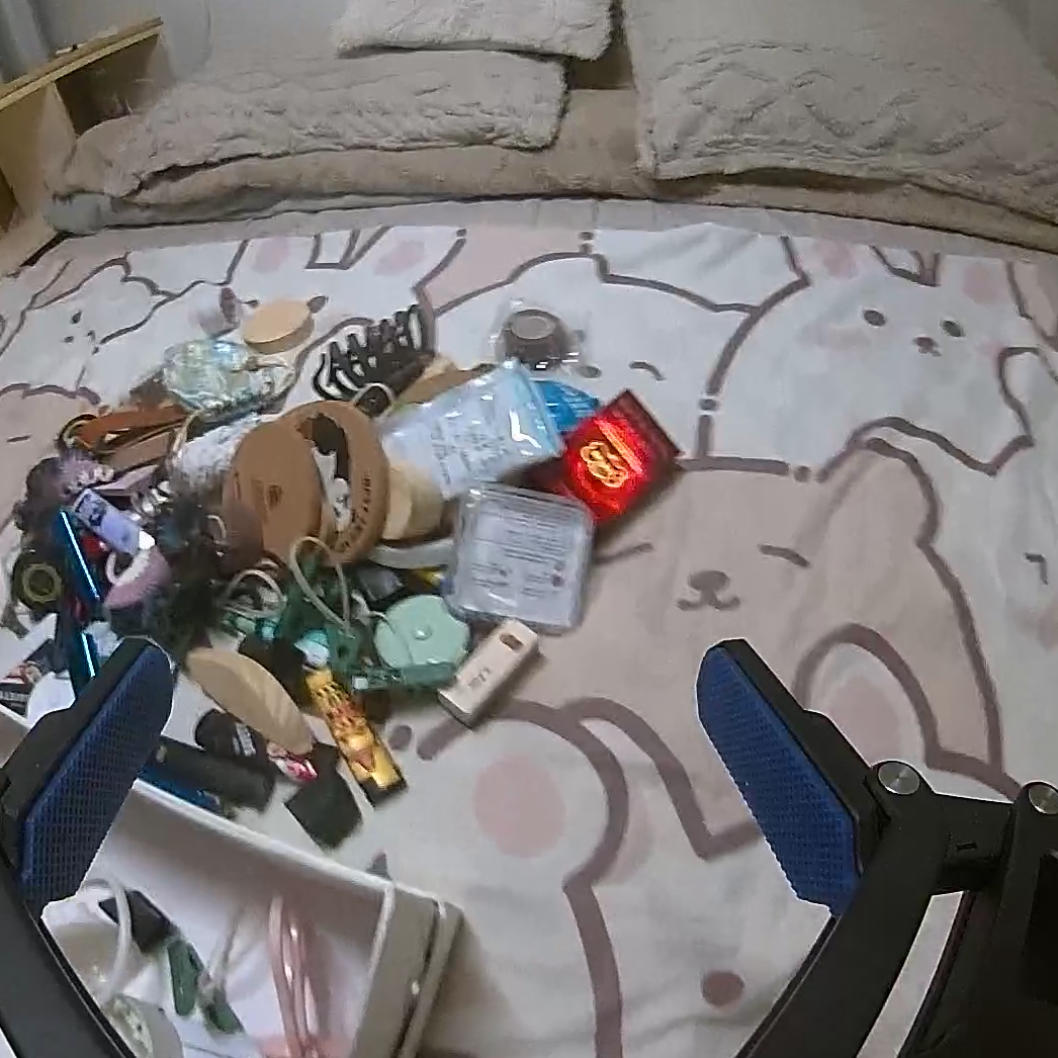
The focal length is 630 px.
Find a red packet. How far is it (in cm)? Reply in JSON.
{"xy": [620, 468], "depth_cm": 36.4}
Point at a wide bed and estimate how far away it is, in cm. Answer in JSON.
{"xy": [888, 580], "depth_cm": 29.1}
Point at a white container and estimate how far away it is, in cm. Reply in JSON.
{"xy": [332, 913], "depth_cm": 22.7}
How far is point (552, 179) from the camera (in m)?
0.680
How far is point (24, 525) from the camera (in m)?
0.396
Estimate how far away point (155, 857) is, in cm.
25.3
